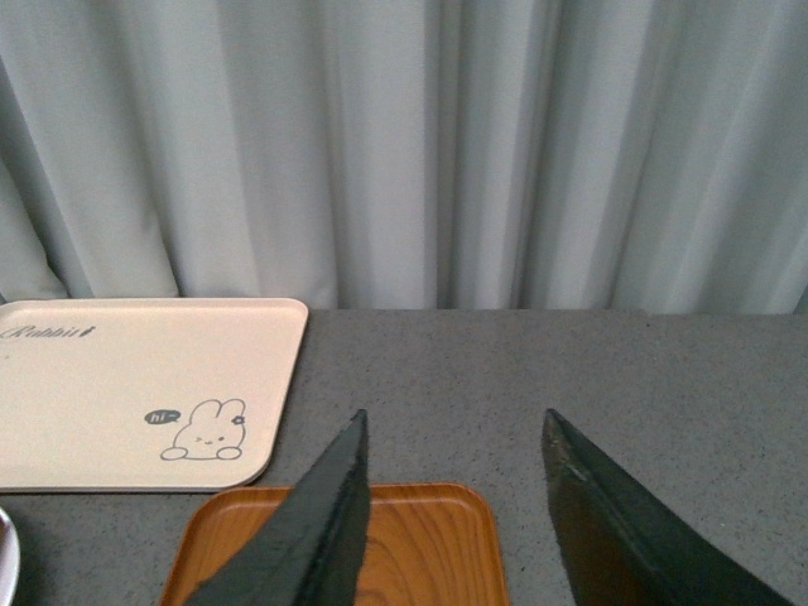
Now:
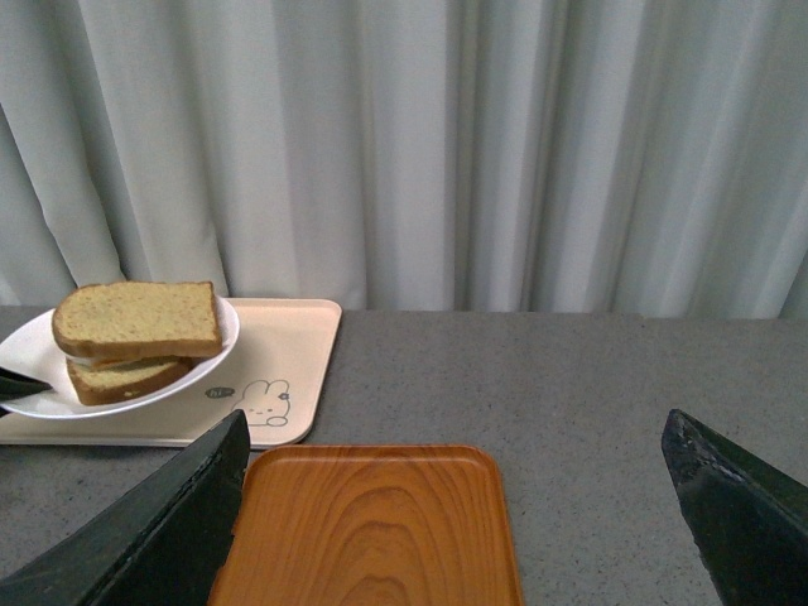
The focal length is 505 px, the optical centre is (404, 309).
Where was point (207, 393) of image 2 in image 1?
[147, 418]
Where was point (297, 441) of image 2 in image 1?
[252, 480]
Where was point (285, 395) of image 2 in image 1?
[240, 419]
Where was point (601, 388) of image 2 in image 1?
[606, 402]
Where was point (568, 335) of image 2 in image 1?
[565, 336]
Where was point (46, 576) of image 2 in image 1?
on the gripper
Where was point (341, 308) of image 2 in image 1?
[308, 308]
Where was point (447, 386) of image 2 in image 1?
[430, 404]
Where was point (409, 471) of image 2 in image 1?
[386, 517]
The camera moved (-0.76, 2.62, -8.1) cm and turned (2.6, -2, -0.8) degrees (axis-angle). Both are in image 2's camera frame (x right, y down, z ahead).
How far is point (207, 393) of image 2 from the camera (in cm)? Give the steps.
Same point in image 1: (147, 418)
Lens distortion: small
With the camera's turn undone = (147, 418) rotated by (-2.6, 2, 0.8) degrees = (165, 437)
Shift in y = 437 − 393 = 44 px
Pixels from centre = 437 − 309 = 128 px
Depth = (focal length × move down − pixels from centre × move ahead) / shift = (505 × 2.62 − 128 × (-8.1)) / 44 = (1323.1 − (-1036.8)) / 44 = 2359.9 / 44 = 53.6 cm
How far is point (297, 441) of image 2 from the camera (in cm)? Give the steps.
Same point in image 1: (252, 480)
Lens distortion: small
With the camera's turn undone = (252, 480) rotated by (-2.6, 2, 0.8) degrees = (266, 502)
Shift in y = 502 − 441 = 61 px
Pixels from centre = 502 − 309 = 193 px
Depth = (focal length × move down − pixels from centre × move ahead) / shift = (505 × 2.62 − 193 × (-8.1)) / 61 = (1323.1 − (-1563.3)) / 61 = 2886.4 / 61 = 47.3 cm
